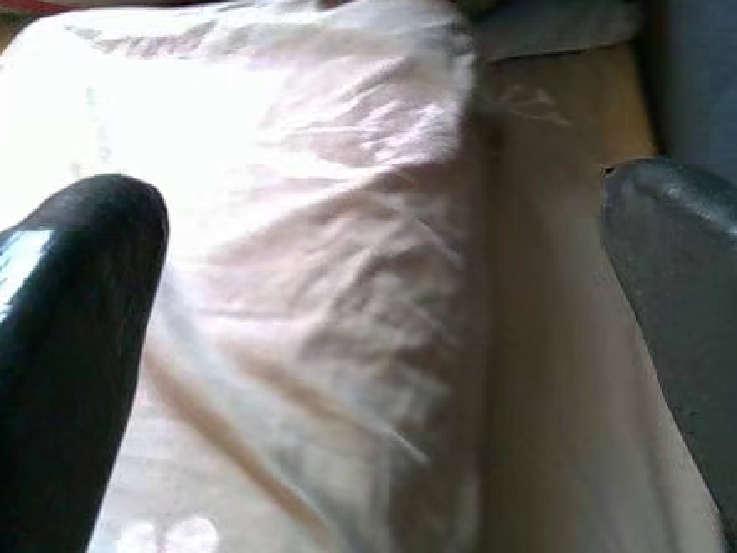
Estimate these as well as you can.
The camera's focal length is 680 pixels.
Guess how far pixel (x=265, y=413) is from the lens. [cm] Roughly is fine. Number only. 27
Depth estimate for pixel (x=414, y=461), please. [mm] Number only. 277
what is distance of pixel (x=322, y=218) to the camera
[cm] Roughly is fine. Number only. 34
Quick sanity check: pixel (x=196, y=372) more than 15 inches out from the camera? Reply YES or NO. NO
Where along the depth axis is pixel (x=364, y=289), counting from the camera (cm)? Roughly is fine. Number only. 31
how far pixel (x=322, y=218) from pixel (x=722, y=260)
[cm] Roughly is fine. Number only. 28
